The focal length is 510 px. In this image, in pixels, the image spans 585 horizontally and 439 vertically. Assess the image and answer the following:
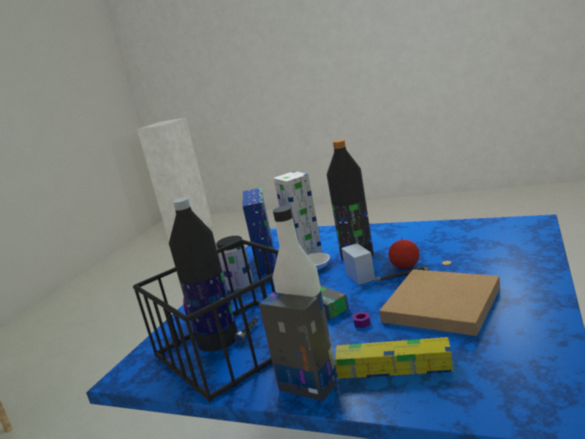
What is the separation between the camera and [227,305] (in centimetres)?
103.4

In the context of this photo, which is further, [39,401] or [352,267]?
[39,401]

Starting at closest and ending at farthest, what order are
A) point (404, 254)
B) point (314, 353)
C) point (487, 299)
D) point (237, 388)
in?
point (314, 353)
point (237, 388)
point (487, 299)
point (404, 254)

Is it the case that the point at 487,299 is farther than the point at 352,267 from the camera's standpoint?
No

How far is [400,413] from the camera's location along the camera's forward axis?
30.10 inches

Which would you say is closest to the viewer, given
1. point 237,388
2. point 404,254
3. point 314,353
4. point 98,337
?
point 314,353

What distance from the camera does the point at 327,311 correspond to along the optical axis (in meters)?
1.062

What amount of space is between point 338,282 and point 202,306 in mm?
365

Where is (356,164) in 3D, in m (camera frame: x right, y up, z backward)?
(0.159, 0.135, -1.264)

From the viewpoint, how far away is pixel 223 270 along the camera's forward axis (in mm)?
1272

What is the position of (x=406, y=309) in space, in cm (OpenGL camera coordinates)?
(22.1, -17.5, -99.1)

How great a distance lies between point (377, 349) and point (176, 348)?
360 mm

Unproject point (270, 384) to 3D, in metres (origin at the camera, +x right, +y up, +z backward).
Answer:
(-0.039, -0.289, -0.893)

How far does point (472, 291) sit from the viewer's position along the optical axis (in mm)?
1009

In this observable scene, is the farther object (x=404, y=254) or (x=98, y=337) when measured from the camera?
(x=98, y=337)

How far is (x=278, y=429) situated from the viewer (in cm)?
172.1

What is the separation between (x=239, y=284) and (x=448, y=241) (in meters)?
0.554

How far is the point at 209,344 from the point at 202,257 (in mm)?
187

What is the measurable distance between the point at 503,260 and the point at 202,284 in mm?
686

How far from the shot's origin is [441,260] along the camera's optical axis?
4.037 ft

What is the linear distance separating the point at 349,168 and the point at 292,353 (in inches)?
22.16

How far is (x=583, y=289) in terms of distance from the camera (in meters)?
2.183

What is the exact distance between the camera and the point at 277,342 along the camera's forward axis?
2.723 feet
